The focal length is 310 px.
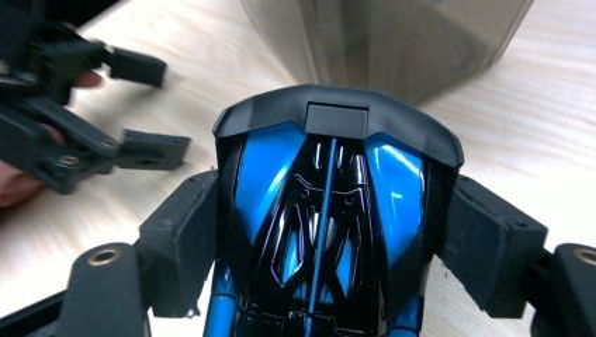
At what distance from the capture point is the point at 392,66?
15.7 centimetres

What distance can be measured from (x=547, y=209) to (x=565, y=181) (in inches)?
0.77

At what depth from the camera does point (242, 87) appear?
0.238 metres

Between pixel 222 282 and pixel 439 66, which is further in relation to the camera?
pixel 439 66

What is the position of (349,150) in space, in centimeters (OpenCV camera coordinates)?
(1.4, -0.5, 8.1)

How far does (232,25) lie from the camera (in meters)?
0.289

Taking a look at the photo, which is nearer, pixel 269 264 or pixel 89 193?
pixel 269 264

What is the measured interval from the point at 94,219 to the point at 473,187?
213 mm

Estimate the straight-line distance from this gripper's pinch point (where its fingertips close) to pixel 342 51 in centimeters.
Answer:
6.8

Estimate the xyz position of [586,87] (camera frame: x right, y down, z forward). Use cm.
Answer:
(16.8, -4.7, 17.7)

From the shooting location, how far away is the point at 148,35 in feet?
1.023

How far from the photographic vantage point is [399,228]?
0.256 ft

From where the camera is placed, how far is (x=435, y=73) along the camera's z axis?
0.574ft

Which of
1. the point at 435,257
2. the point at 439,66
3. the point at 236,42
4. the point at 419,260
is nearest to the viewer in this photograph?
the point at 419,260

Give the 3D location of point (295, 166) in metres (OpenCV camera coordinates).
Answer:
(0.000, 0.000, 0.082)

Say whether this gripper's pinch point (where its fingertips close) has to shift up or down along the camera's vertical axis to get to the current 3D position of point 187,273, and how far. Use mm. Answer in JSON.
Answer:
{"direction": "down", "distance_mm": 17}

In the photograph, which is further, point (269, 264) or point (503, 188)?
point (503, 188)

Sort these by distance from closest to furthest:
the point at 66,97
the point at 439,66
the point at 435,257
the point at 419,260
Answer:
the point at 419,260
the point at 435,257
the point at 439,66
the point at 66,97

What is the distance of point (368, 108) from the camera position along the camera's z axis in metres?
0.080

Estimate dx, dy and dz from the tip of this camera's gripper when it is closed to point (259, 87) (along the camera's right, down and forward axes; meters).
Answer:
(-0.038, -0.068, 0.122)

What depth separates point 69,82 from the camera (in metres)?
0.203

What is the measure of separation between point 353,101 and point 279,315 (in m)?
0.058

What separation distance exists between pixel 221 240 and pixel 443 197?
0.061 m

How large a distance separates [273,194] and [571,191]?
154 millimetres

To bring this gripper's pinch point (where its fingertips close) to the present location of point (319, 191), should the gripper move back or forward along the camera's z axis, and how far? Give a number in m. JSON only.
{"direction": "back", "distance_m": 0.032}

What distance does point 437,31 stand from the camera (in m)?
0.147
